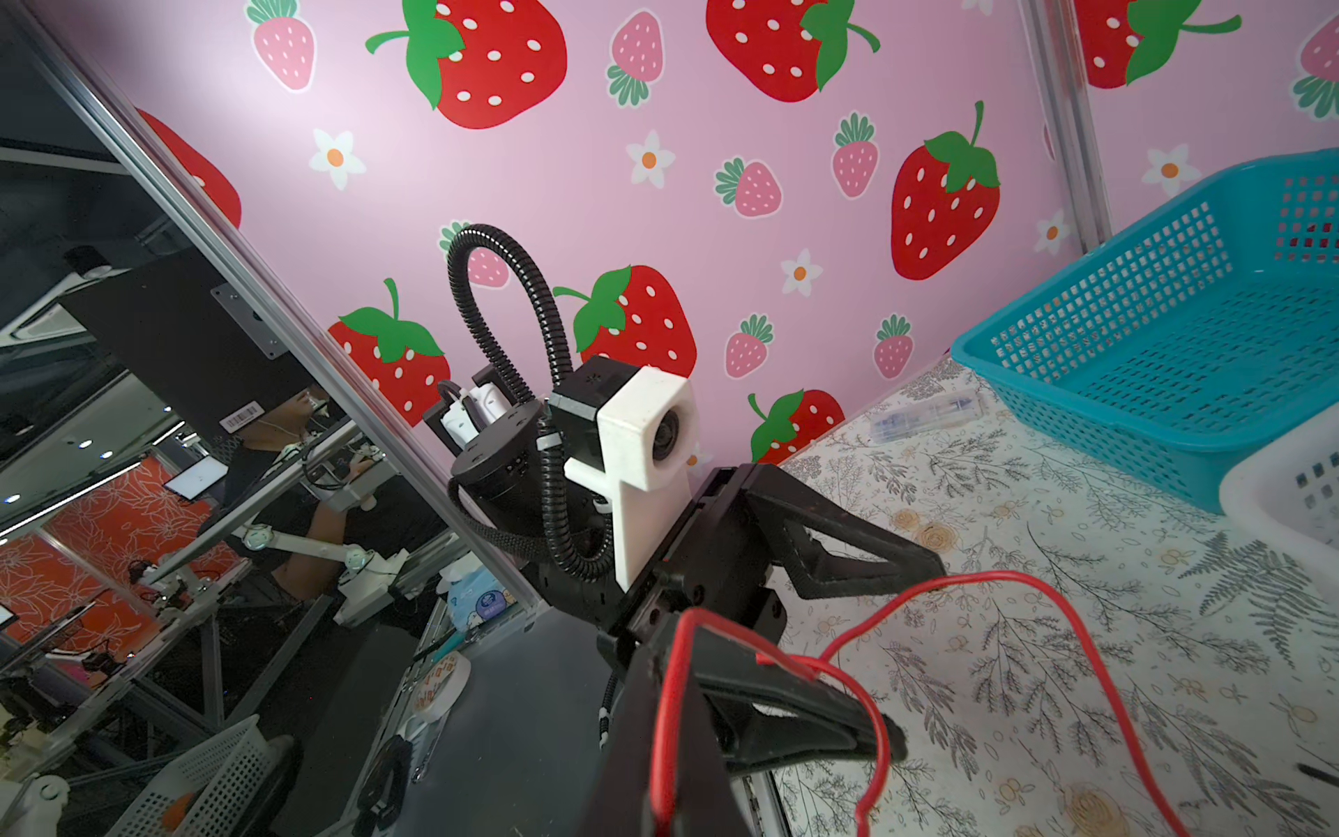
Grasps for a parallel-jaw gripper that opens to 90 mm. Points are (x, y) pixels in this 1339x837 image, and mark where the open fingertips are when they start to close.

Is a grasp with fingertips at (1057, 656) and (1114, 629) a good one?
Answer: Yes

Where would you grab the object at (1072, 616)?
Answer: [[974, 612], [1111, 619]]

